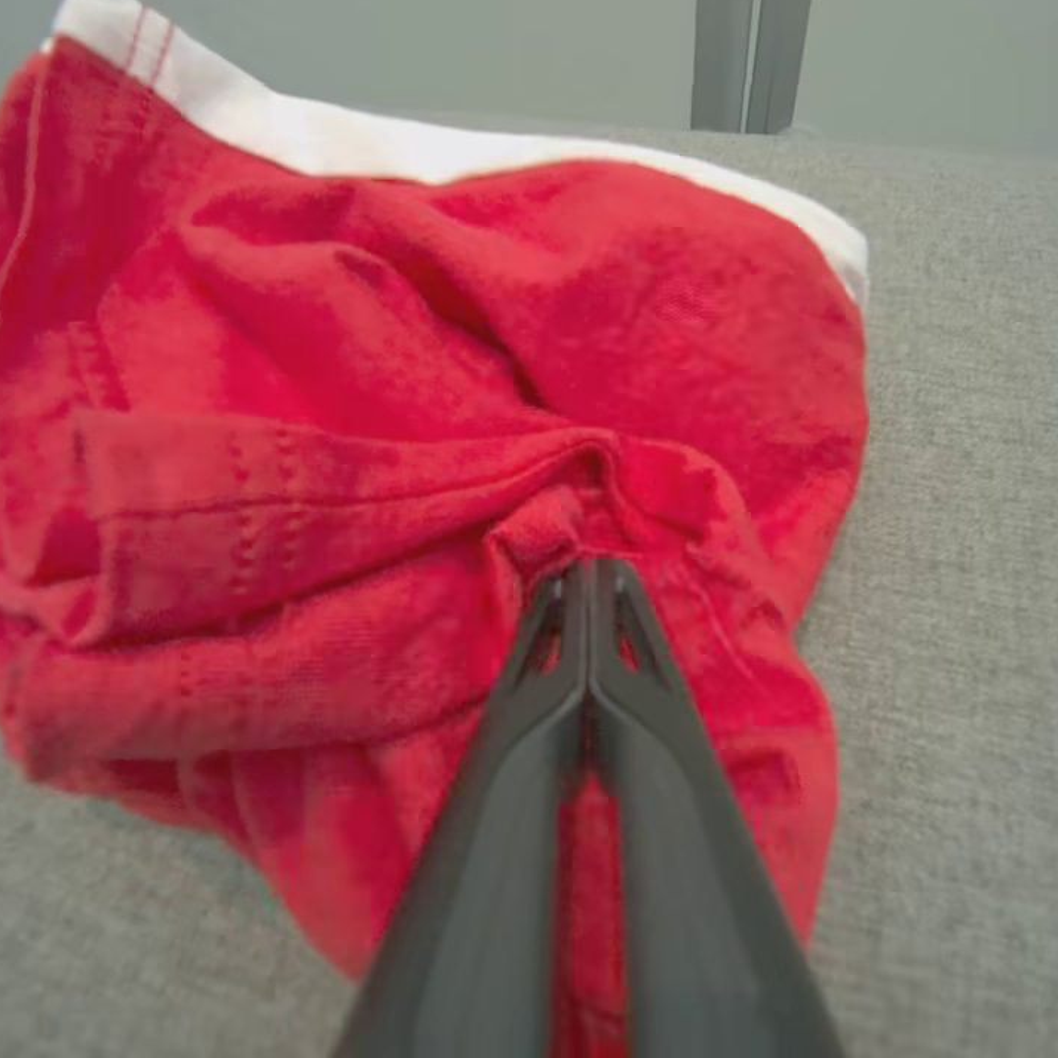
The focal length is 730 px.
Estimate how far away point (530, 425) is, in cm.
10.7
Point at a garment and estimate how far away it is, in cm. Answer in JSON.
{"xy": [379, 362], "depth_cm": 10.7}
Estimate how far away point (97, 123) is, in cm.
12.1
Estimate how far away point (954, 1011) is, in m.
0.089
